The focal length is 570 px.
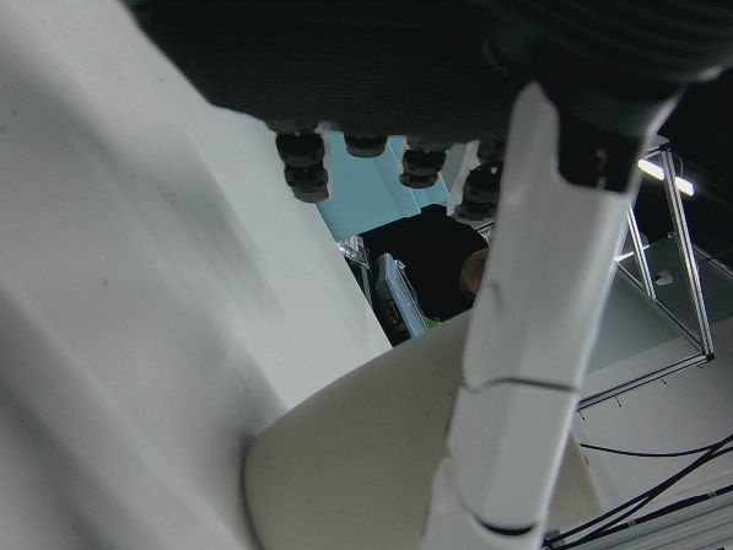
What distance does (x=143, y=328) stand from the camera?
0.573ft

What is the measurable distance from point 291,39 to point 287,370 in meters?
0.220

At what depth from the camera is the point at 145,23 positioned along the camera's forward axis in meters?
0.077

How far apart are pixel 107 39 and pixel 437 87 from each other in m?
0.210

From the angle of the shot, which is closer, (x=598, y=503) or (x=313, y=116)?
(x=313, y=116)

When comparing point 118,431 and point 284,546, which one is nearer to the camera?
point 118,431

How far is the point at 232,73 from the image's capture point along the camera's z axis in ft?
0.272

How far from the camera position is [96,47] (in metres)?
0.229

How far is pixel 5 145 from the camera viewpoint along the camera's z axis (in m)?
0.150

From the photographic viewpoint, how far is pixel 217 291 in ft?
0.788

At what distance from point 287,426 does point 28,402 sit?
82 mm

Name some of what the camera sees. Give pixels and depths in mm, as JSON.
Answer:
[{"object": "cup", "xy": [365, 478], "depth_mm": 165}]

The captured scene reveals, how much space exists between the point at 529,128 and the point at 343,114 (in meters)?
0.029

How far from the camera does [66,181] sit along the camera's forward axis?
16.9 centimetres

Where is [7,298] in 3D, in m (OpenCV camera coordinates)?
(-0.081, 0.005, 0.128)

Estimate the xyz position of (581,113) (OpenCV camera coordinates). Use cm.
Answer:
(2.7, -2.0, 7.1)

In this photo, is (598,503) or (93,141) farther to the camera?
(93,141)

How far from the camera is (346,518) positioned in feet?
0.550
